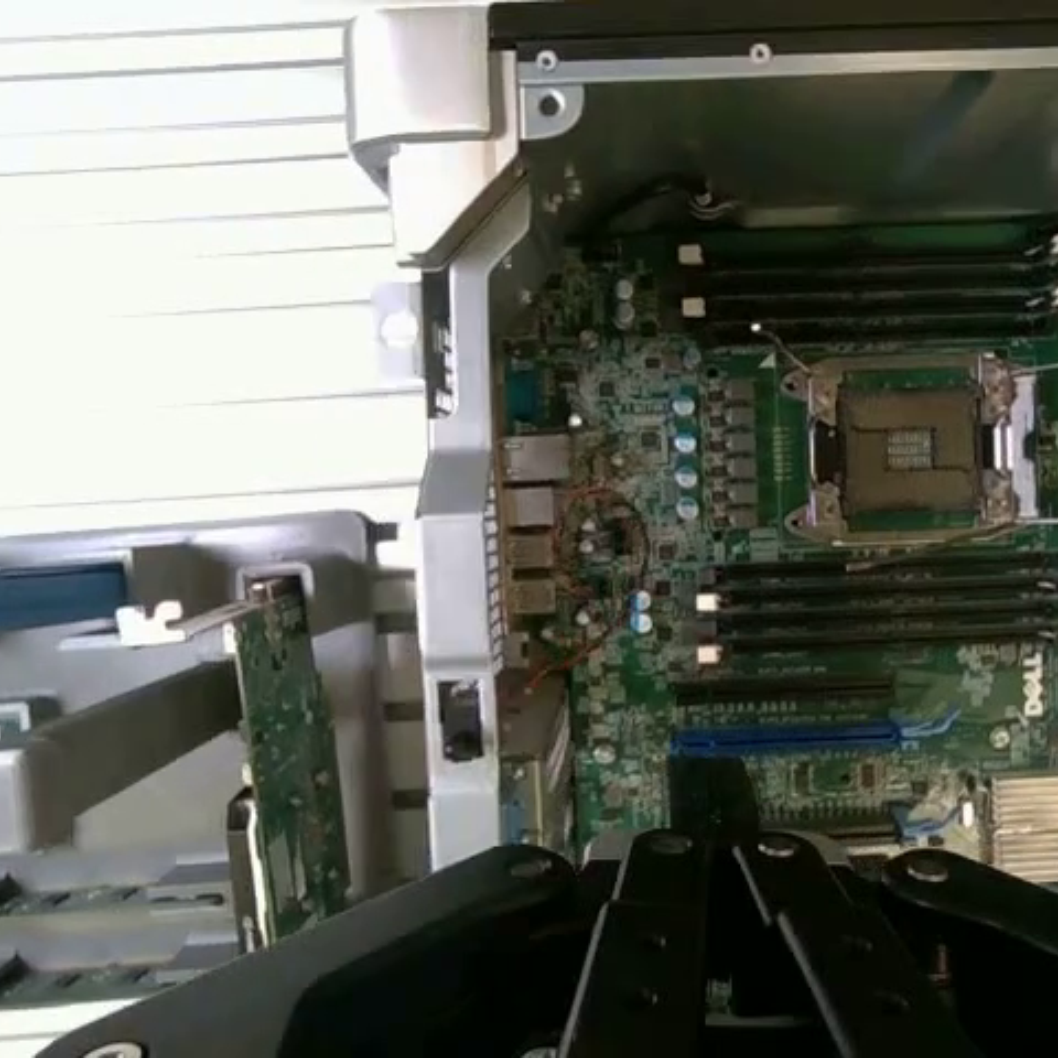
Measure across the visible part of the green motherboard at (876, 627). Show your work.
Real span ≈ 26.2 cm
Opposite edges: (871, 229), (880, 855)
Apparent span = √((880 − 871)² + (855 − 229)²) = 626 px
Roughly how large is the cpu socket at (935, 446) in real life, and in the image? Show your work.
Real span ≈ 8.6 cm
Opposite edges: (809, 452), (1022, 443)
Apparent span = √((1022 − 809)² + (452 − 443)²) = 213 px
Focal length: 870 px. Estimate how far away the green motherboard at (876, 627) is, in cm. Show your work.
Depth = focal length × real span / apparent span = 870 × 26.2 / 626 = 36.4 cm
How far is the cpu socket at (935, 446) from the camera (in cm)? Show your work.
Depth = focal length × real span / apparent span = 870 × 8.6 / 213 = 35.1 cm
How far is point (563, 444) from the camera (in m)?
0.332
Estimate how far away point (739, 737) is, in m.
0.362
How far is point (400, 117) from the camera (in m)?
0.204
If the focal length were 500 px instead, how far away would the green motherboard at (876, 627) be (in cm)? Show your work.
Depth = focal length × real span / apparent span = 500 × 26.2 / 626 = 20.9 cm
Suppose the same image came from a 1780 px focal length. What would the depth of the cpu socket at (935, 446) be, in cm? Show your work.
Depth = focal length × real span / apparent span = 1780 × 8.6 / 213 = 71.9 cm
